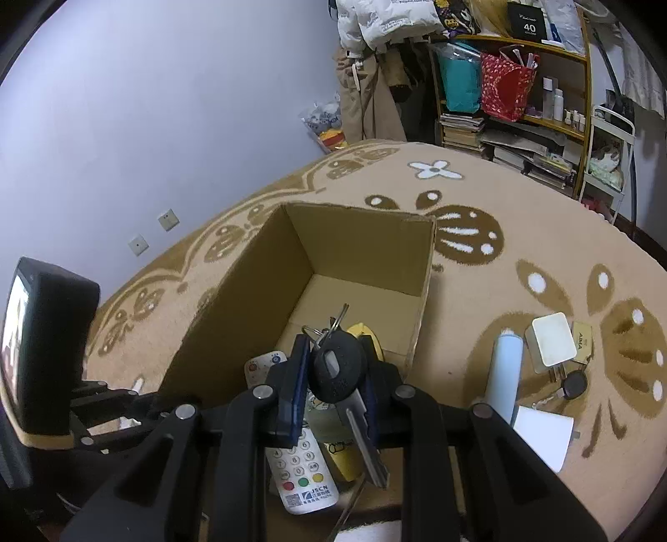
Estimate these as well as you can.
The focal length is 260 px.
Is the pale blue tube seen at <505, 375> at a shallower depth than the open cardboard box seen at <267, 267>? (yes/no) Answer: yes
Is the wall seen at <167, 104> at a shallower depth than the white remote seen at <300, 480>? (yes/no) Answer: no
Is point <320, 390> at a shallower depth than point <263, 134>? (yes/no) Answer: yes
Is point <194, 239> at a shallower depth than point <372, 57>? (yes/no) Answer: yes
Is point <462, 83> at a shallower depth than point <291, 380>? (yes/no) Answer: no
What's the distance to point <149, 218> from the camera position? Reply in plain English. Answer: 974 mm from the camera.
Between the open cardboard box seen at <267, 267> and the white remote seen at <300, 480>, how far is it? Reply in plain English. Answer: Straight line: 180 mm.
